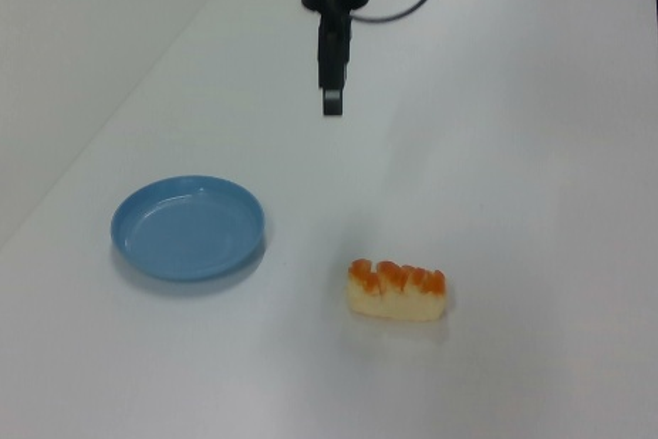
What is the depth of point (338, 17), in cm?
92.1
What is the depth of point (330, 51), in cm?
90.9
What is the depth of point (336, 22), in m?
0.924
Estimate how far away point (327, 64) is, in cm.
91.5
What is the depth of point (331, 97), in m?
0.952
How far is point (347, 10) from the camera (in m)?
0.919
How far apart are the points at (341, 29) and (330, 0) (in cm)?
3.4
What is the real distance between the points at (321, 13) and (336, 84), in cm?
7.7
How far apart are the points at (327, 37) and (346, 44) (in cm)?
4.7
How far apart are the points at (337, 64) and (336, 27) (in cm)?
4.4
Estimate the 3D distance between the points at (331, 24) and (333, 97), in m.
0.079
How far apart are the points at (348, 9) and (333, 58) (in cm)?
5.7
